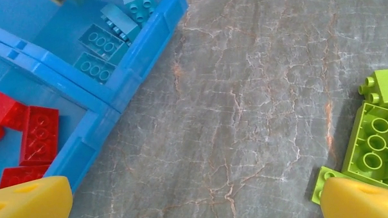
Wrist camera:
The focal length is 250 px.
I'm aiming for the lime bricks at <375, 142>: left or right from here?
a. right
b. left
a
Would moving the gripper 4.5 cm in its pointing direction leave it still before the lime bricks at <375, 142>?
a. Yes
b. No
a
